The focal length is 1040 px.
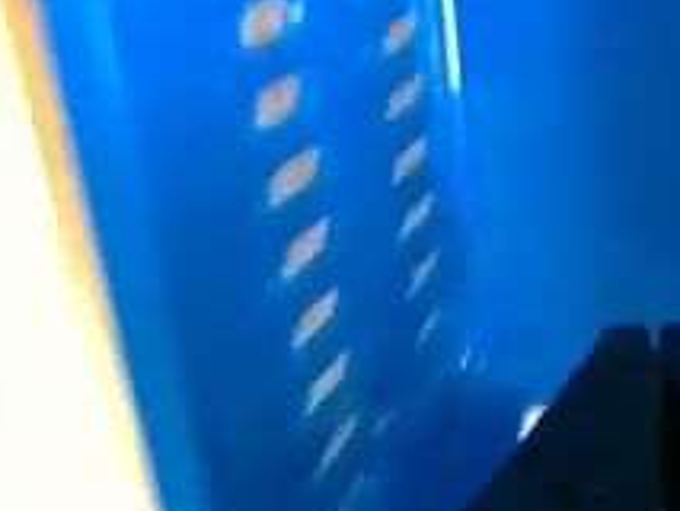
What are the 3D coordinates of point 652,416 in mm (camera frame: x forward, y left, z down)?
(80, -25, 13)

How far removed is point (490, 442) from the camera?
15.7 centimetres

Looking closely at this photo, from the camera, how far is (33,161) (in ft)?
0.512

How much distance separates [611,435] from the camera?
76 millimetres

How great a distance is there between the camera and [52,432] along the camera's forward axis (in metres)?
0.176

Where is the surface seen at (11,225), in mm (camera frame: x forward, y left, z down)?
(162, 46, -5)

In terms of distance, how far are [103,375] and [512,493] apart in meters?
0.109

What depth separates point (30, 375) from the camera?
17.3 centimetres

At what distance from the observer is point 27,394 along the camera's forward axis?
0.572 ft

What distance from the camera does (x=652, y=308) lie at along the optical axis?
149mm

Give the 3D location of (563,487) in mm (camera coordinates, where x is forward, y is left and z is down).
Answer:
(69, -15, 15)

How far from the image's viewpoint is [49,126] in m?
0.153

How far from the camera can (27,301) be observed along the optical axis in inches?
6.56
